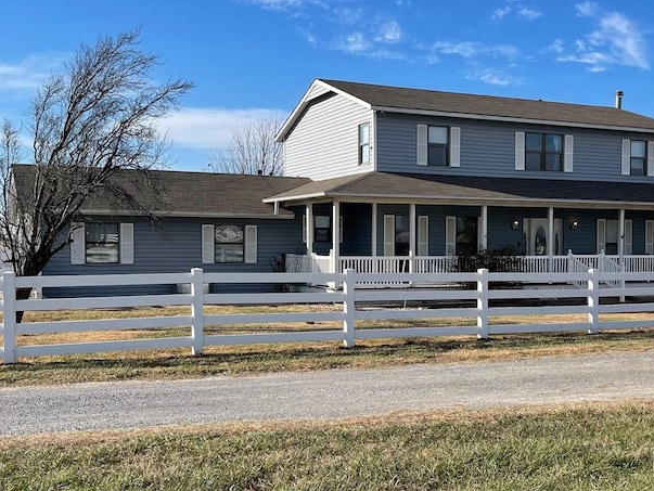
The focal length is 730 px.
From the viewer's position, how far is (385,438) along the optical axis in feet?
18.5

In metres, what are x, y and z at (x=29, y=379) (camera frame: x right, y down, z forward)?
(-3.59, 1.65, 9.38)

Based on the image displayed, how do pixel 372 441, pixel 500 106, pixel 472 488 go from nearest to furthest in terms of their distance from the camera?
pixel 472 488, pixel 372 441, pixel 500 106

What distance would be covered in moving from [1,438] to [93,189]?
13.0 m

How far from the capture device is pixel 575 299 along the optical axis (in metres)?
20.7

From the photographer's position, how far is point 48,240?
17839 mm

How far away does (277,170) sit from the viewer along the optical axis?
51.1 m

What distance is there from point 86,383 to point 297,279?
413 centimetres

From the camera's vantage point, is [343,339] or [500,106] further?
[500,106]

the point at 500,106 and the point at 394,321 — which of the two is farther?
the point at 500,106

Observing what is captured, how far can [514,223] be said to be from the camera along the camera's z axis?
25.2 meters

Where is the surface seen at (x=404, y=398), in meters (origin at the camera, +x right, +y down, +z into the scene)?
(0.81, 1.61, 7.60)

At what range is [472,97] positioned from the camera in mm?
27643

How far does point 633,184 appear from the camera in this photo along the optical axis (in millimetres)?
26588

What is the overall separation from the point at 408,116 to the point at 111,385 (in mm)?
17383

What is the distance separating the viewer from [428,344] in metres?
11.9

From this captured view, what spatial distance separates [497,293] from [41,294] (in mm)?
14401

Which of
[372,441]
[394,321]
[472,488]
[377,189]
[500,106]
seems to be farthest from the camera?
[500,106]

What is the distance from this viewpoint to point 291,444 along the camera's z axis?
552 centimetres

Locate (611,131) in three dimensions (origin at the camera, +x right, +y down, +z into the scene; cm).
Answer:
(1064, -429, 2659)

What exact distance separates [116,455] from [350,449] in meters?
1.67

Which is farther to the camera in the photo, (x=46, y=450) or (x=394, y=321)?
(x=394, y=321)

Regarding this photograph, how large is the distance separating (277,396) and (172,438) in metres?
2.21
